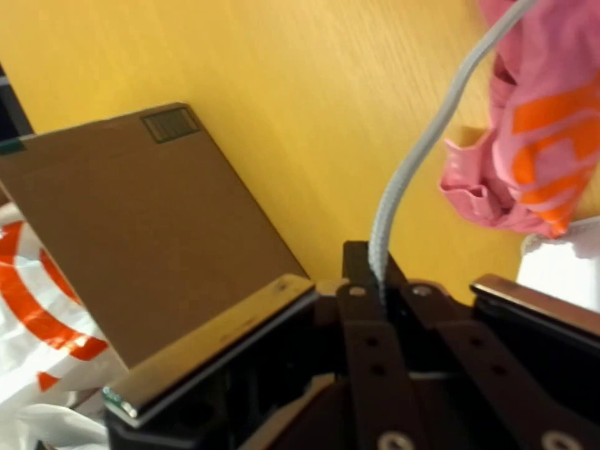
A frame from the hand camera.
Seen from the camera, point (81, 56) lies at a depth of 68.8cm.
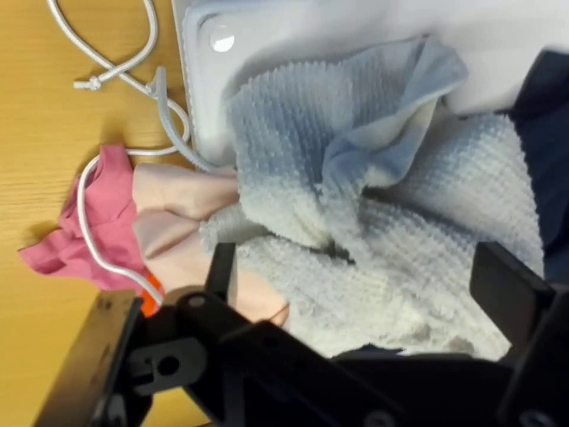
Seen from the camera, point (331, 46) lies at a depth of 24.6cm.
